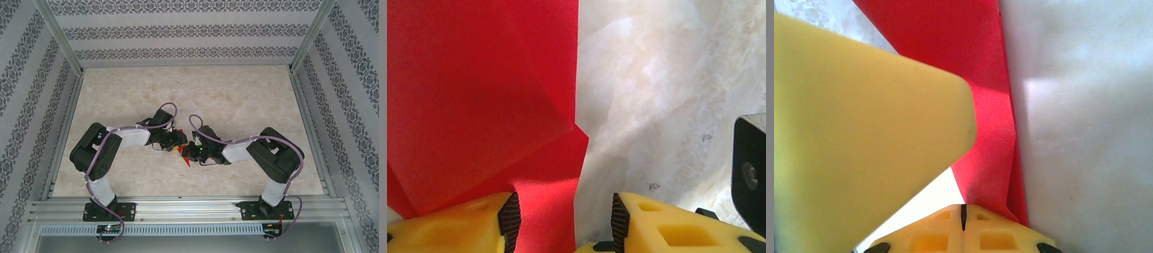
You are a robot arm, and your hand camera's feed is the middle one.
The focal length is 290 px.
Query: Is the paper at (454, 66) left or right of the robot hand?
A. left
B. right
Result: A
